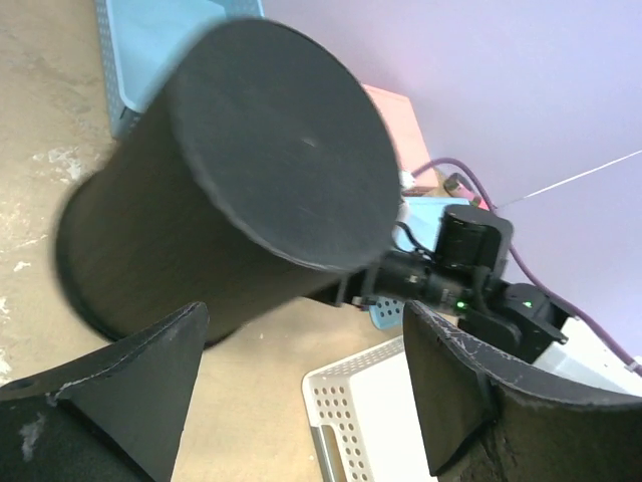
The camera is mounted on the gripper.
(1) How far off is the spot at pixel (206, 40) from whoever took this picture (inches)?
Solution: 9
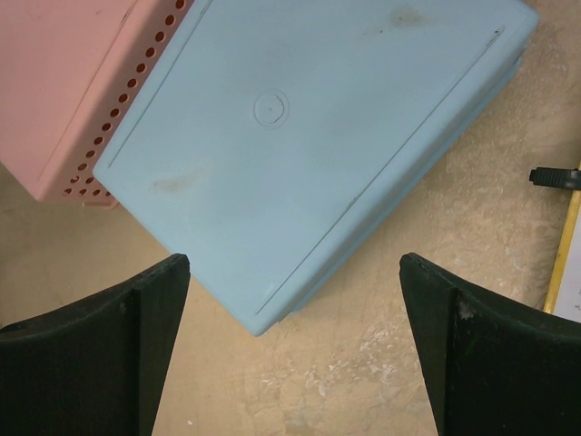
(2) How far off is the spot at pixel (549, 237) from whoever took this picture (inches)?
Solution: 11
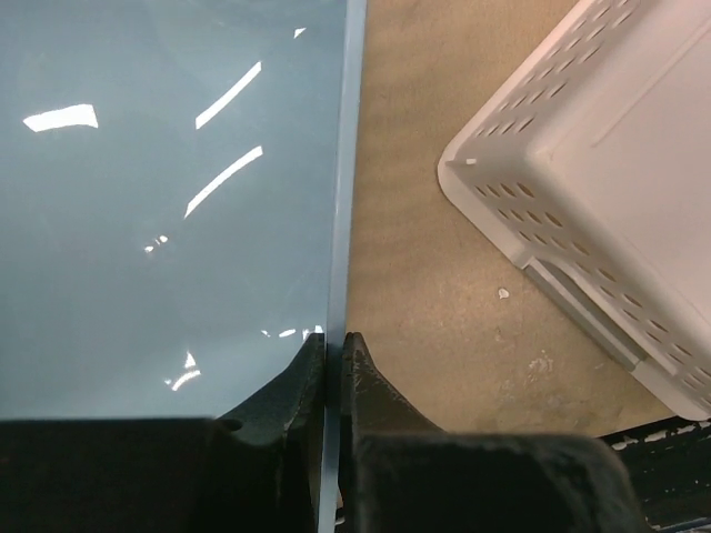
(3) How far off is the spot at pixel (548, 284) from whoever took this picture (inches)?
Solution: 8
